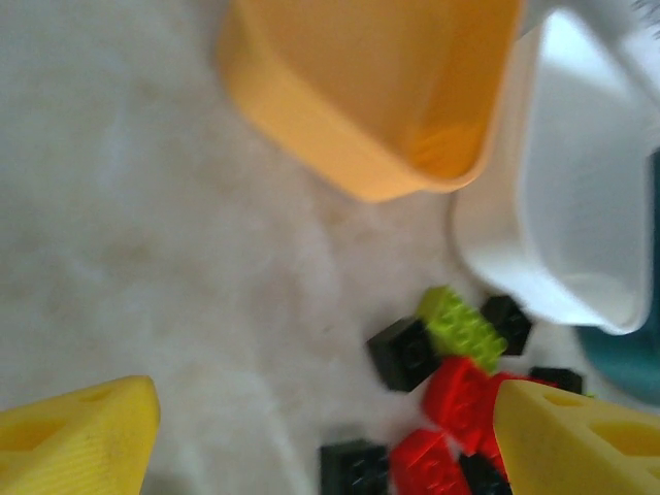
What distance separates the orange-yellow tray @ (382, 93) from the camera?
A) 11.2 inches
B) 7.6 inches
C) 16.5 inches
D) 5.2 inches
A
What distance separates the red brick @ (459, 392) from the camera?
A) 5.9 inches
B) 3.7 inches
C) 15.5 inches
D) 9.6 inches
D
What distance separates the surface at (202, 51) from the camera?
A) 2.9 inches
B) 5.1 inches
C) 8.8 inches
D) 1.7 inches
C
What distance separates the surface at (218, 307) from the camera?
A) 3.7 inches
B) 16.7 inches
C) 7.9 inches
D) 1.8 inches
C
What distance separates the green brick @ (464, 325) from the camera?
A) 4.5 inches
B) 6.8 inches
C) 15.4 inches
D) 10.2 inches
D
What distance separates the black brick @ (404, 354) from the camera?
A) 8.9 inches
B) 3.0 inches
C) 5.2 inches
A
